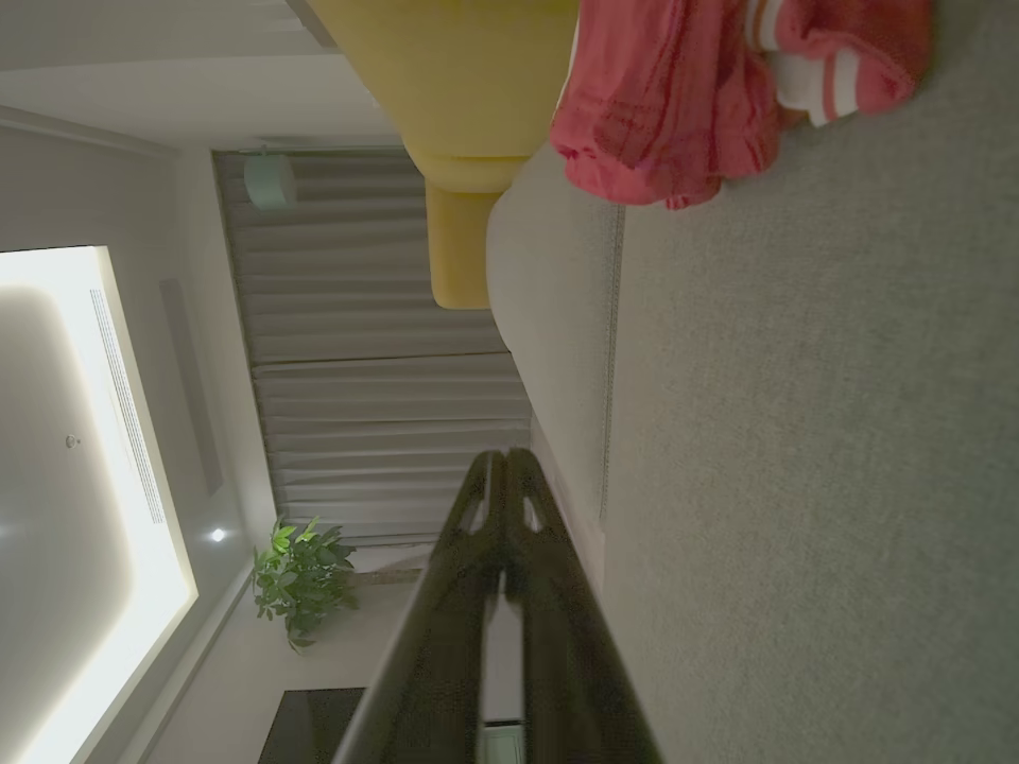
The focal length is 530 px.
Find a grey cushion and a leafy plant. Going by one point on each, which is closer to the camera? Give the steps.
Grey cushion: pixel (563, 293), depth ≈ 69.4 cm
Leafy plant: pixel (303, 566), depth ≈ 331.0 cm
Compare the depths: 69.4 < 331.0
Closer: grey cushion
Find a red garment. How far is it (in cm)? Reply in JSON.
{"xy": [666, 125], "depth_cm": 16.2}
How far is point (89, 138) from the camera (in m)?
2.343
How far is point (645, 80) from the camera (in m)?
0.154
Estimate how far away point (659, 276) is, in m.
0.295
